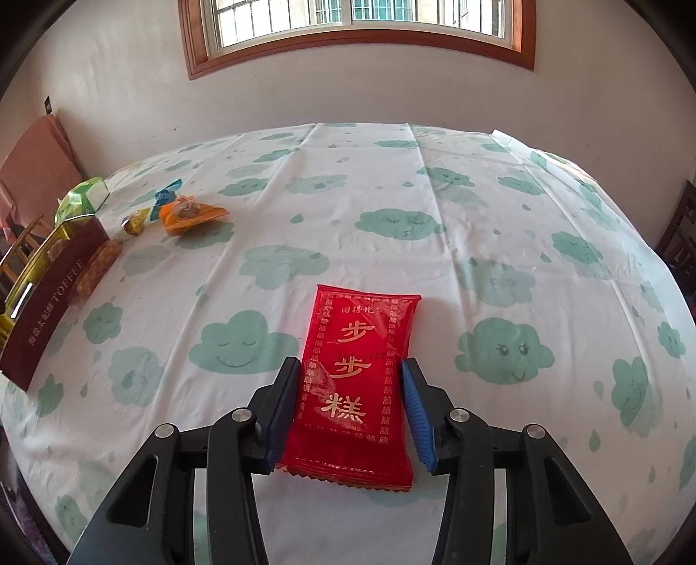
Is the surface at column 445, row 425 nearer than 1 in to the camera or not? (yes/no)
no
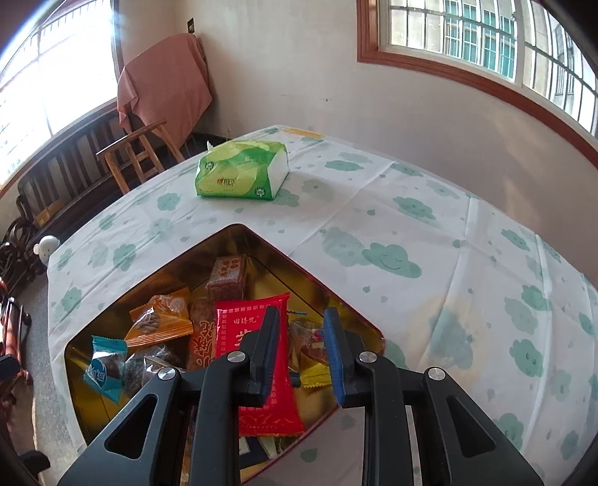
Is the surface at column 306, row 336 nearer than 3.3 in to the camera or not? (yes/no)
no
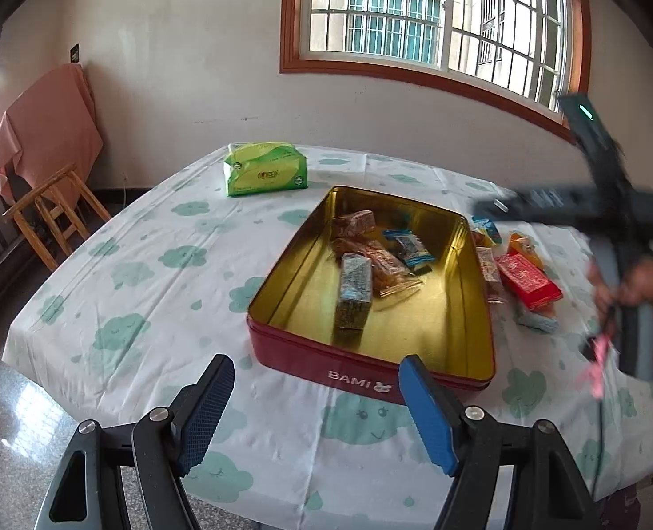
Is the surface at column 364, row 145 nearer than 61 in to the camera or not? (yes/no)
yes
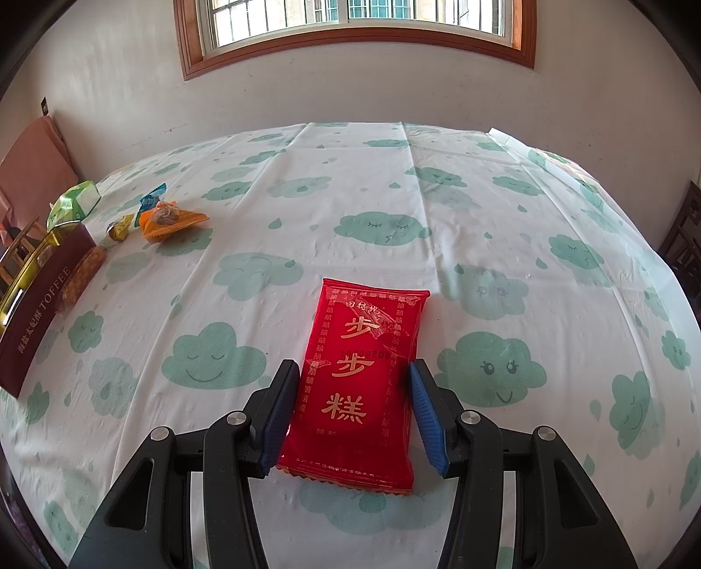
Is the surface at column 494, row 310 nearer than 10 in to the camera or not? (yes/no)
yes
